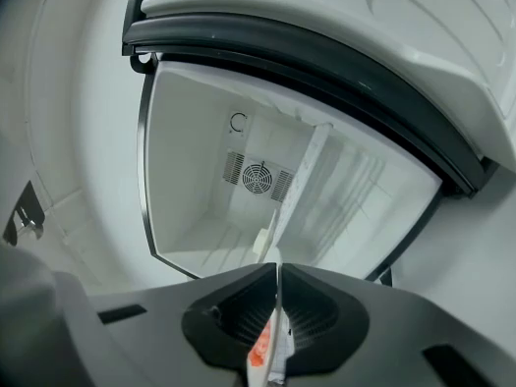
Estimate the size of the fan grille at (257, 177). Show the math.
Actual span ≈ 7.8 cm
Edges: (257, 164), (257, 193)
Span in pixels = 193 - 164 = 29 px
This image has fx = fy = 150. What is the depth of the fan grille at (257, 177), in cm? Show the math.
Depth = focal length * actual span / span in pixels = 150 * 7.8 / 29 = 40.3 cm
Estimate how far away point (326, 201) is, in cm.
40.3
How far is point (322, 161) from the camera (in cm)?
36.1
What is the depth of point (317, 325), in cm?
6.6
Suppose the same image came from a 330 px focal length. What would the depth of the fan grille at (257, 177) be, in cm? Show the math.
Depth = focal length * actual span / span in pixels = 330 * 7.8 / 29 = 88.8 cm
